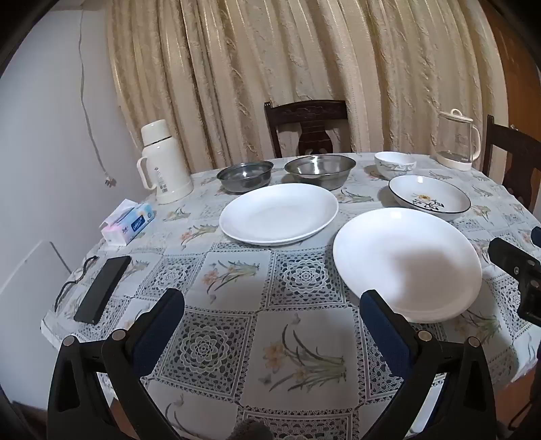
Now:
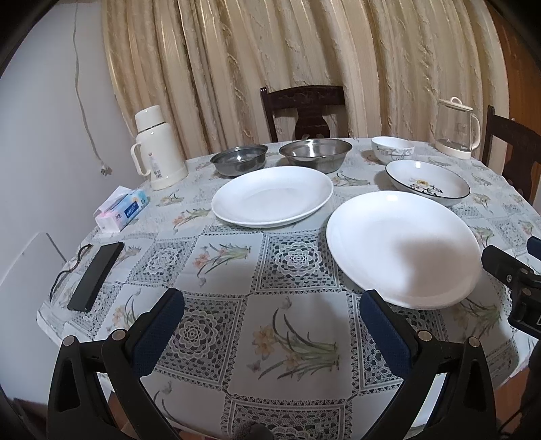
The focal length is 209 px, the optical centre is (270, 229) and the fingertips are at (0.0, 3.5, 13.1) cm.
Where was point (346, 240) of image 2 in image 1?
[352, 257]
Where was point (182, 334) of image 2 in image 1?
[194, 349]
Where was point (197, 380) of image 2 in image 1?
[209, 393]
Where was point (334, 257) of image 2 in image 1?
[341, 274]
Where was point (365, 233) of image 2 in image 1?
[369, 250]
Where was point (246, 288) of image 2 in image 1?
[256, 305]
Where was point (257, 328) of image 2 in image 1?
[267, 343]
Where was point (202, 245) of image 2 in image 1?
[211, 262]
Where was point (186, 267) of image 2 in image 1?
[196, 284]
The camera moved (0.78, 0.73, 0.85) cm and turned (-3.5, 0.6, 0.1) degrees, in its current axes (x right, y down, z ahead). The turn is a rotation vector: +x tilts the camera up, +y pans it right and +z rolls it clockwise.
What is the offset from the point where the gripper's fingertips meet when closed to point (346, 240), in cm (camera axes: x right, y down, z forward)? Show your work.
In image 1: (352, 257)
Lens distortion: small
Corrected for the turn = (352, 257) rotated by (3.5, -0.6, -0.1) degrees = (349, 244)
Disparity in y = 244 - 240 = 4 px, too small to triangulate
Depth by eye ≈ 23.1 cm
Right of the camera ≈ 8.8 cm
Down from the camera ≈ 1.2 cm
Offset = (right, down, depth) - fingertips = (8.8, 1.2, 23.1) - (0.0, 3.5, 13.1) = (8.8, -2.3, 10.0) cm
Would closing now pinch that exact spot? no
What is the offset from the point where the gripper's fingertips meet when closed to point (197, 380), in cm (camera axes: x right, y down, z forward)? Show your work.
In image 1: (209, 393)
Lens distortion: too large to triangulate
Depth by eye ≈ 14.0 cm
Right of the camera ≈ -6.5 cm
Down from the camera ≈ 13.3 cm
Offset = (right, down, depth) - fingertips = (-6.5, 13.3, 14.0) - (0.0, 3.5, 13.1) = (-6.5, 9.8, 0.9) cm
Would closing now pinch that exact spot? no
